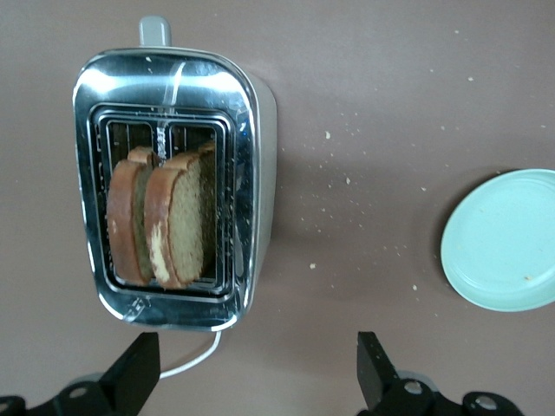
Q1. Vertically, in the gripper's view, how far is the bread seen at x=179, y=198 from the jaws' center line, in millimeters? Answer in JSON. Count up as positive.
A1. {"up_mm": 64}

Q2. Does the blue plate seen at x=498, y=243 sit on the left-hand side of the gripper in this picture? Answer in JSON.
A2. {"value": false}

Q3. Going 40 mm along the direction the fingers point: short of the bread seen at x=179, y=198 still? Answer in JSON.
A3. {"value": true}

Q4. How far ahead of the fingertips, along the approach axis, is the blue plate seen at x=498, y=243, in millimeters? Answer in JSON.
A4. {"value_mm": 285}

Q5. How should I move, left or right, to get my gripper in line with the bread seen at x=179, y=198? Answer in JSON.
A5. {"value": "left"}

